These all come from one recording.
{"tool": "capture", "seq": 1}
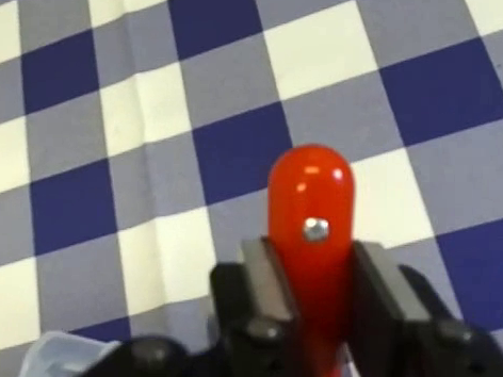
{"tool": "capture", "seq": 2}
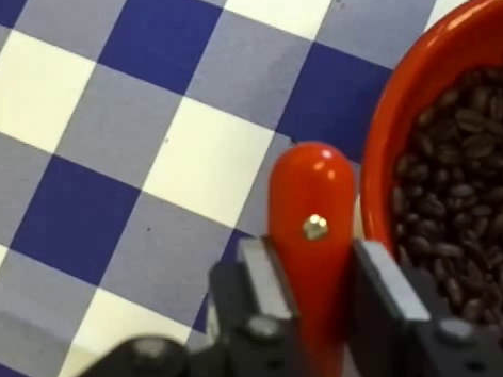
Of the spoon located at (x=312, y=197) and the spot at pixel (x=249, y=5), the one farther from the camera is the spot at pixel (x=249, y=5).
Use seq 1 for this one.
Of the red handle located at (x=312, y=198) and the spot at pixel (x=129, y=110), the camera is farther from the spot at pixel (x=129, y=110).
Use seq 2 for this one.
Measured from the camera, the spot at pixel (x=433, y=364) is 12.0 cm away.
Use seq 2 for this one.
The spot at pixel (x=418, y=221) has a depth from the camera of 29.4 cm.
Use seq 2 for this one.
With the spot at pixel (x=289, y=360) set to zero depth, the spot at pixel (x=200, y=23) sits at 21.9 cm.
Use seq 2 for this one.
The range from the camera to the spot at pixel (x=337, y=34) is 34.1 cm.
